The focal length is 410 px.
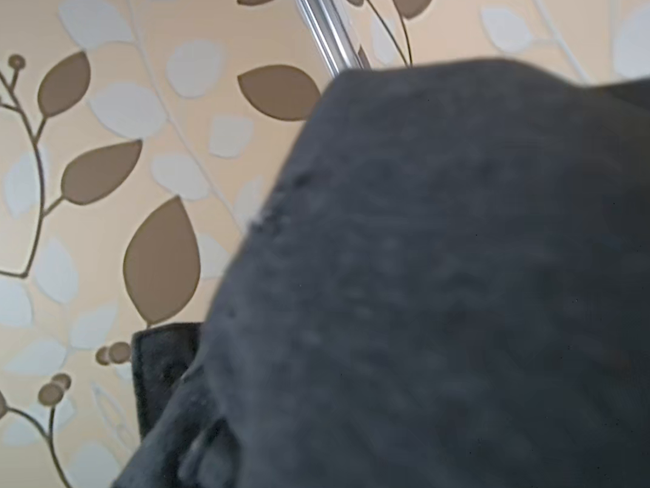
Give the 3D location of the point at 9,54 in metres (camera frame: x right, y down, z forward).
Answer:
(-0.374, -0.209, 0.485)

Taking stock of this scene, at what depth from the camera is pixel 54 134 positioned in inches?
19.68

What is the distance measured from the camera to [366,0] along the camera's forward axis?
1.567 feet

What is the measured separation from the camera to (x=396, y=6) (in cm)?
43.0

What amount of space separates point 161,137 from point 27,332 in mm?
283

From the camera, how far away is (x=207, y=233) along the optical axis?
0.548 m

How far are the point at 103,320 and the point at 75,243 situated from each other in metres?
0.098

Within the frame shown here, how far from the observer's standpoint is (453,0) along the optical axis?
0.357 m

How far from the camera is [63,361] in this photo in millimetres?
513

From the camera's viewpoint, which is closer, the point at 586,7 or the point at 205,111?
the point at 586,7

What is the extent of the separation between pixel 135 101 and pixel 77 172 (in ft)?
0.363

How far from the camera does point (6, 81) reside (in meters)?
0.485

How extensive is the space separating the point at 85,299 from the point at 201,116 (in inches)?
10.48

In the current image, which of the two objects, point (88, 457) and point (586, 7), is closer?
point (586, 7)

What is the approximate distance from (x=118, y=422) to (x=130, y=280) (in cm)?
17.9

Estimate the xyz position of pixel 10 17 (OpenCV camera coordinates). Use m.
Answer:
(-0.372, -0.249, 0.484)

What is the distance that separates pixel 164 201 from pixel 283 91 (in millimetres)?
213

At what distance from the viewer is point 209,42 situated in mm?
544

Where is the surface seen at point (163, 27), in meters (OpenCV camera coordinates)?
(-0.207, -0.259, 0.529)

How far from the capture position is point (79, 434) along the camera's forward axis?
20.56 inches
